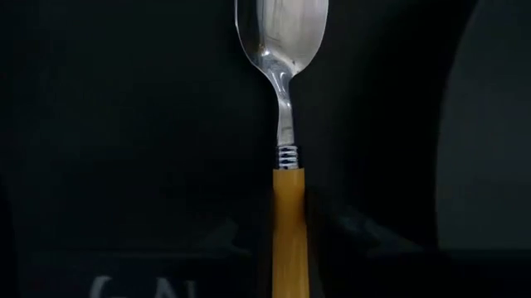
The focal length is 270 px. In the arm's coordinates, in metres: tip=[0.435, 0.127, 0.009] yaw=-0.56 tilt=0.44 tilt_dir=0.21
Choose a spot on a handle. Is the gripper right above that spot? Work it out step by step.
Handle: at (289, 232)
Where the gripper would land: (292, 198)
Offset right in the picture ≈ -0.003 m
Offset up in the picture ≈ -0.012 m
Picture right, in the arm's axes = (cos(yaw), sin(yaw)) = (cos(-0.56), sin(-0.56)) = (0.847, -0.531)
Picture up, in the arm's axes = (-sin(yaw), cos(yaw)) = (0.531, 0.847)
Move = offset right × picture right + offset up × picture up = -0.003 × (0.847, -0.531) + (-0.012) × (0.531, 0.847) = (-0.009, -0.009) m
Target = tip + move = (0.435, 0.127) + (-0.009, -0.009) = (0.426, 0.118) m
Distance to move = √((-0.009)² + (-0.009)²) = 0.013 m
Lined up (within 0.02 m)? 0.013 < 0.02, so yes
